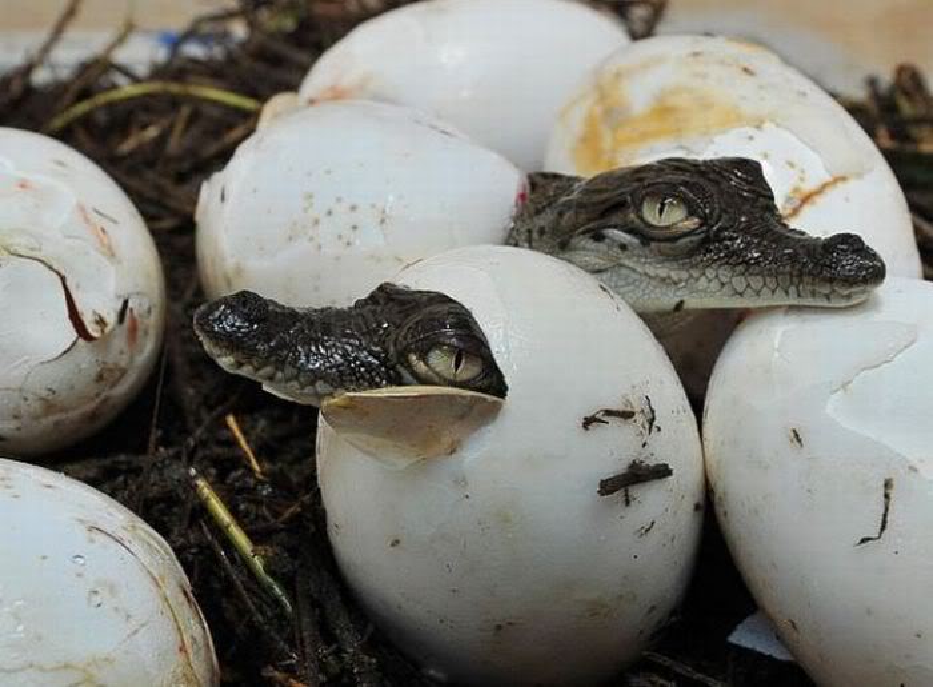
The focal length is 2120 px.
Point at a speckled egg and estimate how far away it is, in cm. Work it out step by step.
Pixel: (348, 202)
Endpoints: (199, 234), (521, 172)
Apparent size = √((521 − 199)² + (234 − 172)²) = 328 px
Actual size ≈ 5.5 cm
Distance from the camera = focal length × actual size / apparent size = 2120 × 5.5 / 328 = 35.5 cm
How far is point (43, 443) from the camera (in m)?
0.353
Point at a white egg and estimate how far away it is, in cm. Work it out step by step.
Pixel: (739, 124)
Endpoints: (592, 79), (904, 199)
Apparent size = √((904 − 592)² + (199 − 79)²) = 334 px
Actual size ≈ 5.7 cm
Distance from the camera = focal length × actual size / apparent size = 2120 × 5.7 / 334 = 36.2 cm
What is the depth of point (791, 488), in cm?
31.2
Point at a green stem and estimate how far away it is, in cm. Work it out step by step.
Pixel: (147, 92)
Endpoints: (45, 127), (256, 100)
Apparent size = √((256 − 45)² + (127 − 100)²) = 213 px
Actual size ≈ 4.7 cm
Distance from the camera = focal length × actual size / apparent size = 2120 × 4.7 / 213 = 46.8 cm
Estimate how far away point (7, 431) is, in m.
0.345
